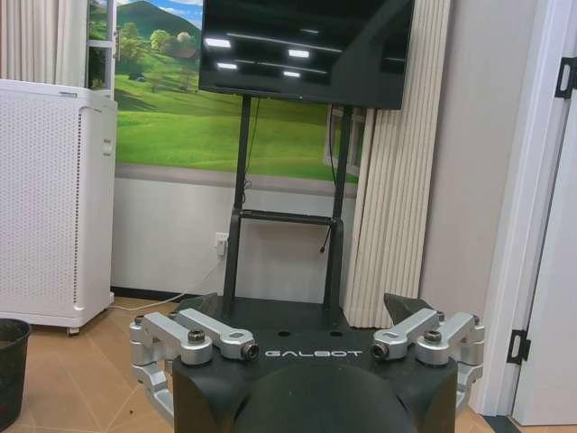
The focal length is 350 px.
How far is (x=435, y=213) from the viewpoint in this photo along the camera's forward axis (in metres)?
1.78

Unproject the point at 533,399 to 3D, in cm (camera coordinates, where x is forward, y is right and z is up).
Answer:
(125.1, 89.8, -64.6)

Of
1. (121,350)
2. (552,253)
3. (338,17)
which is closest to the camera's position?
(552,253)

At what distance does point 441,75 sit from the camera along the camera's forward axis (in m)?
1.72

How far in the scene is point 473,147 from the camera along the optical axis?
1.50 meters

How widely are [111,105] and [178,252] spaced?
844 millimetres

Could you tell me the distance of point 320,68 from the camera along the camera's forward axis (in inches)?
64.75

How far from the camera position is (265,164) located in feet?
6.37

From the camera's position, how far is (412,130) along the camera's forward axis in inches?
69.24

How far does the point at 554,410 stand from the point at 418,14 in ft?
5.81

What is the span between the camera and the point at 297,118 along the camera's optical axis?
1904 millimetres

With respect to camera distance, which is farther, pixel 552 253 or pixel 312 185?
pixel 312 185

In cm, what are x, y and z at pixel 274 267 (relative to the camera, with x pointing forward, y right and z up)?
(202.1, -4.7, -27.7)

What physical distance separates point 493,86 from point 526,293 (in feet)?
2.65

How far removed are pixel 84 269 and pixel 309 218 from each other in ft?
3.57

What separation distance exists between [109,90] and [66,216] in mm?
821

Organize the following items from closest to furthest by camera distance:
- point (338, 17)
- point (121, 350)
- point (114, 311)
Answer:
point (121, 350)
point (338, 17)
point (114, 311)

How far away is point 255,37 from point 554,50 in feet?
3.78

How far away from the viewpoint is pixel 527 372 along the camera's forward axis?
1247 mm

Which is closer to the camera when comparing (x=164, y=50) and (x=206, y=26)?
(x=206, y=26)

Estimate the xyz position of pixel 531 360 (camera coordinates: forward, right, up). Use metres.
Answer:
(1.237, 0.883, -0.502)

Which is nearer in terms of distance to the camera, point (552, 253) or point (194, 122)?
point (552, 253)

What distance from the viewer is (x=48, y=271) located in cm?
148.9
